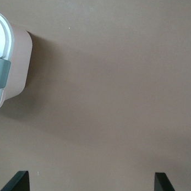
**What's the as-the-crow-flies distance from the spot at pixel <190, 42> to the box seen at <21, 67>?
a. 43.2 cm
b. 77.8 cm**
a. 43.2 cm

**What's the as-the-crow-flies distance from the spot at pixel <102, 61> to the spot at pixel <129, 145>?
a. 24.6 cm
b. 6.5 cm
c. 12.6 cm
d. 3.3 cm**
a. 24.6 cm

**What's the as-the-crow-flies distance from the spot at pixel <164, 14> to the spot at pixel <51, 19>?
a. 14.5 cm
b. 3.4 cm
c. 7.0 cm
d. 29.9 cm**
d. 29.9 cm

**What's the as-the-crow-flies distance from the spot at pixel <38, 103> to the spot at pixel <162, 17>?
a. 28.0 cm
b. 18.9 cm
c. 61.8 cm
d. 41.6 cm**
d. 41.6 cm

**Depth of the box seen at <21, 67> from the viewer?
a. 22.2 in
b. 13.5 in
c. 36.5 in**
a. 22.2 in

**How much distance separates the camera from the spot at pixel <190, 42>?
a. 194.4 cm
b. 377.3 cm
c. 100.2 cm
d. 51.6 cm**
d. 51.6 cm

